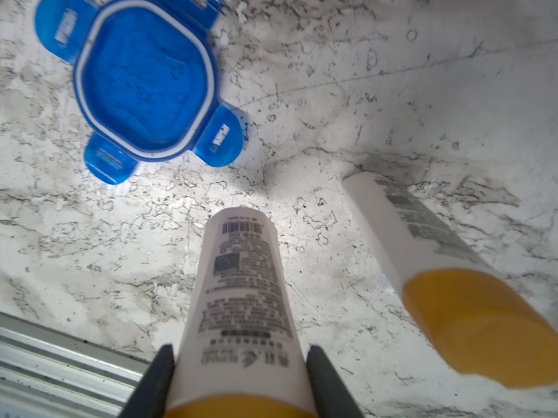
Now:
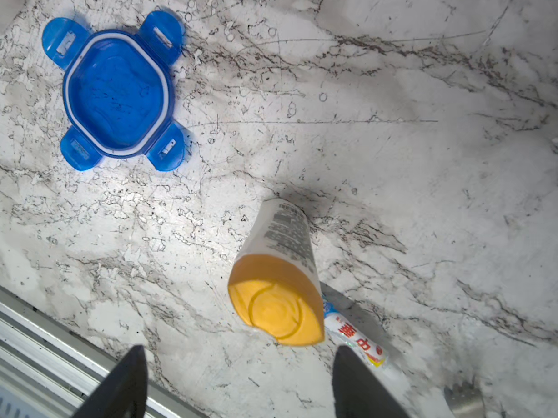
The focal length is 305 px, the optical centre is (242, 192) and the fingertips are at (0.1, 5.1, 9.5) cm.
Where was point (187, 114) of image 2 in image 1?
[236, 90]
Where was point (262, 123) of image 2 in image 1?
[335, 84]
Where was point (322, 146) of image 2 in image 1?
[413, 99]
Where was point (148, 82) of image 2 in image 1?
[181, 58]
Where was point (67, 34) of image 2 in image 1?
[63, 15]
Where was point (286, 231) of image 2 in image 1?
[424, 220]
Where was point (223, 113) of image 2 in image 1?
[283, 80]
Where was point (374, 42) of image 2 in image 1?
out of view
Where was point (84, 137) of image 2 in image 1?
[112, 143]
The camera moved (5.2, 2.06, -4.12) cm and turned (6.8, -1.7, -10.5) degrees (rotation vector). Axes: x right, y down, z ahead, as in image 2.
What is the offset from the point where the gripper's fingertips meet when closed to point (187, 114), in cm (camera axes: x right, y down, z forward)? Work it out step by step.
Same point in image 1: (236, 90)
Lens distortion: small
Without the rotation = (236, 90) rotated by (-6.8, 1.7, 10.5) degrees = (260, 130)
Disparity in x = 260 − 187 = 73 px
Pixels from centre = 260 − 242 = 18 px
Depth = (focal length × move right − pixels from centre × move ahead) ÷ disparity = (305 × 5.2 − 18 × (-4.12)) ÷ 73 = (1586 − (-74.16)) ÷ 73 = 1660.16 ÷ 73 = 22.7 cm
Right of the camera ≈ -4.1 cm
Down from the camera ≈ -5.4 cm
From the fingertips = (right, down, depth) − fingertips = (-4.1, -5.4, 22.7) − (0.1, 5.1, 9.5) = (-4.2, -10.5, 13.2) cm
Between the fingers? no
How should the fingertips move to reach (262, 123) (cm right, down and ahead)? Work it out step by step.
Same point in image 1: (335, 84)
Lens distortion: small
Without the rotation = (335, 84) rotated by (-6.8, 1.7, 10.5) degrees = (356, 141)
Disparity in x = 356 − 262 = 94 px
Pixels from centre = 356 − 242 = 114 px
Depth = (focal length × move right − pixels from centre × move ahead) ÷ disparity = (305 × 5.2 − 114 × (-4.12)) ÷ 94 = (1586 − (-469.68)) ÷ 94 = 2055.68 ÷ 94 = 21.9 cm
Right of the camera ≈ 1.5 cm
Down from the camera ≈ -4.6 cm
From the fingertips = (right, down, depth) − fingertips = (1.5, -4.6, 21.9) − (0.1, 5.1, 9.5) = (1.4, -9.7, 12.4) cm
Between the fingers? no
